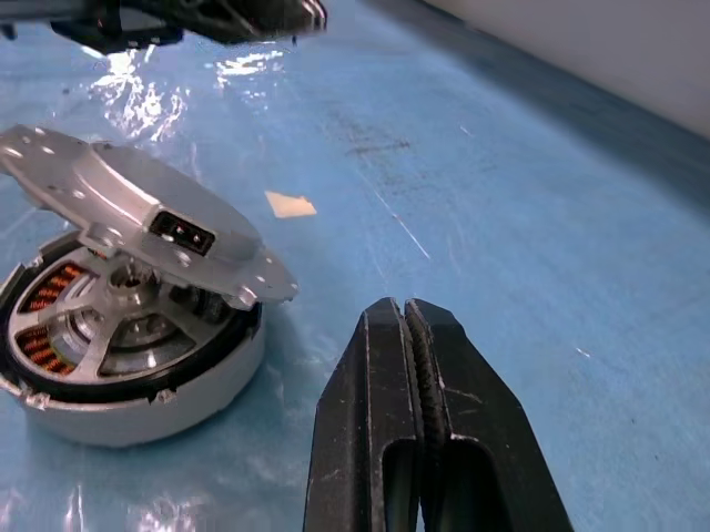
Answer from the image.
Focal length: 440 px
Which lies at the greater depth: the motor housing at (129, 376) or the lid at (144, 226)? The motor housing.
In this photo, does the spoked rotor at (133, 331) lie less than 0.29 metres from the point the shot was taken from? Yes.
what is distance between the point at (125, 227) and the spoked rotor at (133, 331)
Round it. Approx. 0.05 metres.
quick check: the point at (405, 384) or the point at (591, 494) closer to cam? The point at (405, 384).
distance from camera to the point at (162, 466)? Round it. Approx. 0.15 metres.
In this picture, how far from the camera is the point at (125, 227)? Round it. Approx. 0.11 metres.
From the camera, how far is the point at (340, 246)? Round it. Approx. 0.25 metres.
